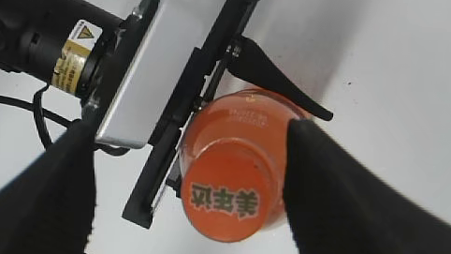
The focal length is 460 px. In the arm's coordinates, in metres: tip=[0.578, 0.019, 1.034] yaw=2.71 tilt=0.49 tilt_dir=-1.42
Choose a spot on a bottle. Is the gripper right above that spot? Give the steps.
Bottle: pixel (234, 142)
Spot straight below the gripper: (228, 125)
Error right in the picture ~ 0.005 m
Error up in the picture ~ -0.004 m
Picture right, in the arm's axes = (cos(yaw), sin(yaw)) = (cos(2.71), sin(2.71)) = (-0.908, 0.418)
Picture up, in the arm's axes = (-sin(yaw), cos(yaw)) = (-0.418, -0.908)
Move = error right * picture right + error up * picture up = 0.005 * (-0.908, 0.418) + (-0.004) * (-0.418, -0.908) = (-0.003, 0.006) m
Goal = tip + move = (0.578, 0.019) + (-0.003, 0.006) = (0.575, 0.025) m
Distance to move = sqrt((-0.003)**2 + 0.006**2) = 0.007 m
Lined up (within 0.02 m)? 0.007 < 0.02, so yes
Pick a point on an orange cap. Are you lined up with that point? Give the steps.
Orange cap: pixel (227, 198)
Spot straight below the gripper: (228, 125)
Error right in the picture ~ 0.005 m
Error up in the picture ~ -0.019 m
Picture right, in the arm's axes = (cos(yaw), sin(yaw)) = (cos(2.71), sin(2.71)) = (-0.908, 0.418)
Picture up, in the arm's axes = (-sin(yaw), cos(yaw)) = (-0.418, -0.908)
Move = error right * picture right + error up * picture up = 0.005 * (-0.908, 0.418) + (-0.019) * (-0.418, -0.908) = (0.003, 0.019) m
Goal = tip + move = (0.578, 0.019) + (0.003, 0.019) = (0.581, 0.038) m
Distance to move = sqrt(0.003**2 + 0.019**2) = 0.019 m
Lined up (within 0.02 m)? 0.019 < 0.02, so yes
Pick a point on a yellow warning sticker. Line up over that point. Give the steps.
Yellow warning sticker: pixel (80, 43)
Spot straight below the gripper: (228, 125)
Error right in the picture ~ -0.096 m
Error up in the picture ~ 0.032 m
Picture right, in the arm's axes = (cos(yaw), sin(yaw)) = (cos(2.71), sin(2.71)) = (-0.908, 0.418)
Picture up, in the arm's axes = (-sin(yaw), cos(yaw)) = (-0.418, -0.908)
Move = error right * picture right + error up * picture up = -0.096 * (-0.908, 0.418) + 0.032 * (-0.418, -0.908) = (0.074, -0.069) m
Goal = tip + move = (0.578, 0.019) + (0.074, -0.069) = (0.652, -0.050) m
Distance to move = sqrt(0.074**2 + (-0.069)**2) = 0.101 m
Lined up before the move (within 0.02 m)? 0.101 >= 0.02, so no
